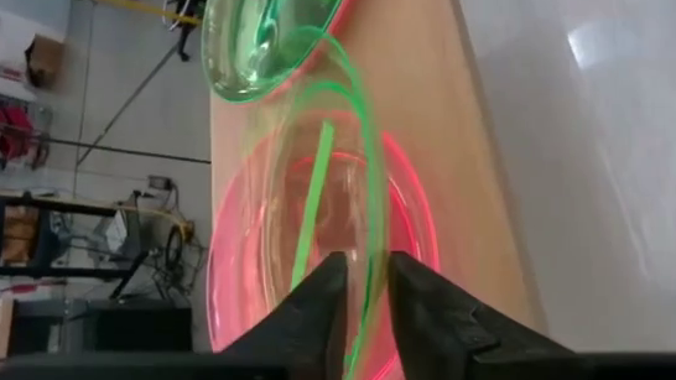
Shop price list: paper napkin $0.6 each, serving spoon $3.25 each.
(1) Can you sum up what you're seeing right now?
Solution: My gripper is at a clear, green-edged plate above a table with other colourful see-through dishes, and there are cables and equipment on the floor beyond.
(2) From the camera, how far is the pink plate near <412, 238> in millimetres?
Solution: ~166 millimeters
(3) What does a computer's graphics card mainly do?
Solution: It processes and produces the images shown on the screen.
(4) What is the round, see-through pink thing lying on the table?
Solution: It's a pink plate or shallow dish.
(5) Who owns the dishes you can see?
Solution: I can't tell from the photo.
(6) Depth-wise, how much farther is point <353, 42> than point <457, 62> in millimetres?
Solution: ~46 millimeters
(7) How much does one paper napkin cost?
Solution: $0.6 each.
